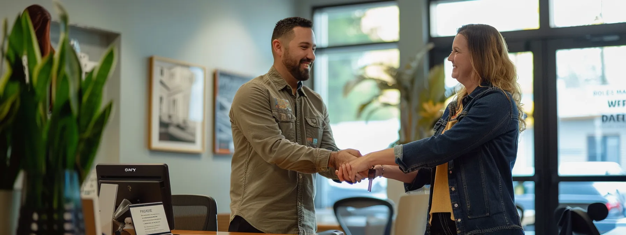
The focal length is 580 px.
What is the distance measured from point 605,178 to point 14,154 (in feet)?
18.6

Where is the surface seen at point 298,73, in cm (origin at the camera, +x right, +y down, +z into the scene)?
(-7, -20, 260)

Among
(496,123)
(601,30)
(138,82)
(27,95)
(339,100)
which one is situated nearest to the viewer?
(27,95)

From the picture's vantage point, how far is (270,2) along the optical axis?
6.57 metres

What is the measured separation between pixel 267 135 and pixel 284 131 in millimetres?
155

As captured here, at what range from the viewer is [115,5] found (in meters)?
4.53

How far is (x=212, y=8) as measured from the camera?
5.60 meters

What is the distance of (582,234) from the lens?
2.13 metres

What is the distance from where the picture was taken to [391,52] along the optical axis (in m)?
6.68

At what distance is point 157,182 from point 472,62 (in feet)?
3.88

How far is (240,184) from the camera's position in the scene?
7.84 ft

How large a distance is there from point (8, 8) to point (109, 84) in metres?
0.95

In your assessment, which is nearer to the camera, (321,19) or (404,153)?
(404,153)

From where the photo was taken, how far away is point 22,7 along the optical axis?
3932 mm

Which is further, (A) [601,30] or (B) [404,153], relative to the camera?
(A) [601,30]

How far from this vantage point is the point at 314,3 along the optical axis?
23.2 feet

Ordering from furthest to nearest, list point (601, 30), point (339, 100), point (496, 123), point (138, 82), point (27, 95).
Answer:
1. point (339, 100)
2. point (601, 30)
3. point (138, 82)
4. point (496, 123)
5. point (27, 95)

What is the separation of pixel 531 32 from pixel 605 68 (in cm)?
77

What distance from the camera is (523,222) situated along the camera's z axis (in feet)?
17.6

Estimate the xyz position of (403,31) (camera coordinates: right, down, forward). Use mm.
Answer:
(975, -930, 6301)

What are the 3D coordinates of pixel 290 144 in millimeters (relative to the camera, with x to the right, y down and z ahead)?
(-87, 108, 2299)

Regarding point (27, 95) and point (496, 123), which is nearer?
point (27, 95)

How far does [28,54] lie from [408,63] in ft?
17.6
